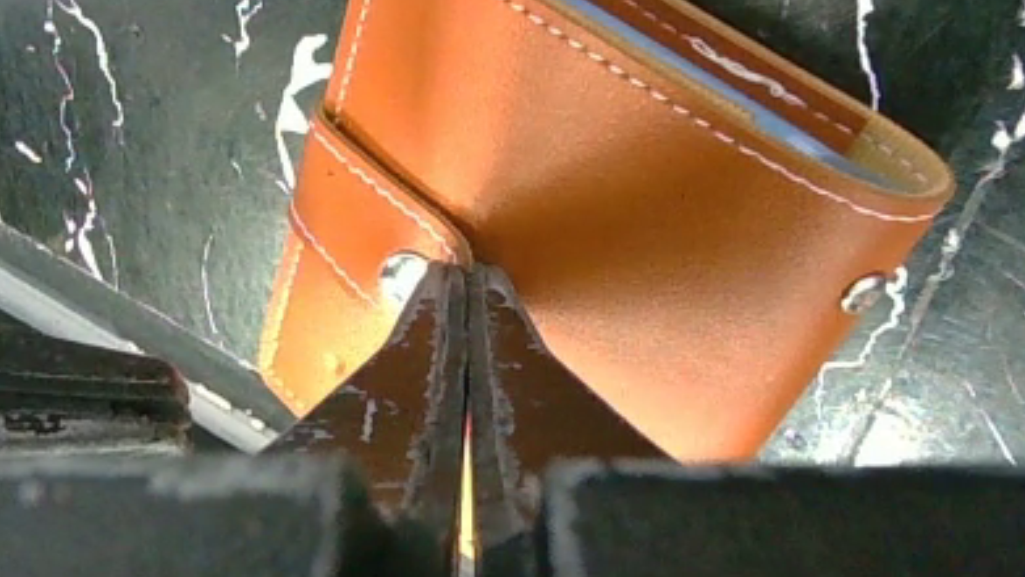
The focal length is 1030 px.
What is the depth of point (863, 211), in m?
0.116
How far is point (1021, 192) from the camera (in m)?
0.124
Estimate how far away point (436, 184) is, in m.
0.147
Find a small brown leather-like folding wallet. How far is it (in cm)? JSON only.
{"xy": [696, 211], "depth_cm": 12.5}
